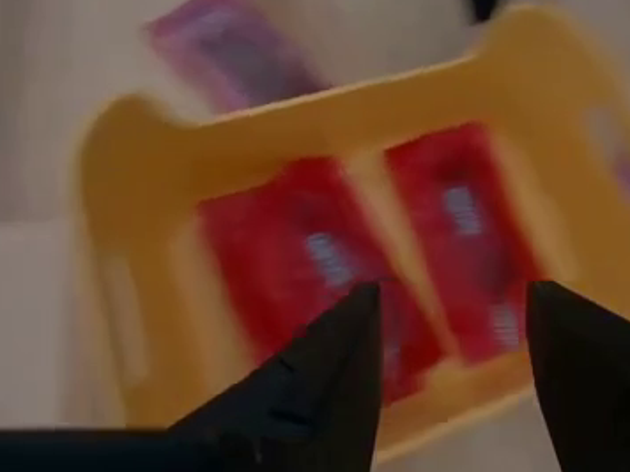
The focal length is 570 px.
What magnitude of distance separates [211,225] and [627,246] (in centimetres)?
17.8

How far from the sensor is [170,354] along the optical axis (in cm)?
24.5

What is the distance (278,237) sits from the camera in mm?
252

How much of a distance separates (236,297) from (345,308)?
16.0 centimetres

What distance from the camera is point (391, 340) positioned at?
24.4 centimetres

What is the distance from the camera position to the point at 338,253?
0.250 meters

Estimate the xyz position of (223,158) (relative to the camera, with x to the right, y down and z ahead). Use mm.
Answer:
(-37, -32, 243)

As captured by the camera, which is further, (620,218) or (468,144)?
(468,144)

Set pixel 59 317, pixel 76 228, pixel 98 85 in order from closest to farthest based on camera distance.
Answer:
pixel 76 228
pixel 59 317
pixel 98 85

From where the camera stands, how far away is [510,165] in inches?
10.75

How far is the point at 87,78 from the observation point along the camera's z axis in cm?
29.7

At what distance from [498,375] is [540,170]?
0.099m

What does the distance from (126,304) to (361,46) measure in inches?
6.96

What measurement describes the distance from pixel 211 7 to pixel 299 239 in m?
0.145

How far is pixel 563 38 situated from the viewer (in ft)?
0.722

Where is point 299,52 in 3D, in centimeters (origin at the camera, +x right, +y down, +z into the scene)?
(-0.7, -9.8, 30.5)

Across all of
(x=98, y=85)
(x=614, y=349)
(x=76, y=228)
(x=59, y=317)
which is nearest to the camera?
(x=614, y=349)

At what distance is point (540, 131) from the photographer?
25.5 centimetres

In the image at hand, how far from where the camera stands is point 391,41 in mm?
309

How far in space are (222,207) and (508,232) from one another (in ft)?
0.435

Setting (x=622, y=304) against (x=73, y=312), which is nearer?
(x=622, y=304)

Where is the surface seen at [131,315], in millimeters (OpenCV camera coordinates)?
(-72, 32, 244)

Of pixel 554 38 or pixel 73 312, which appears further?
pixel 73 312
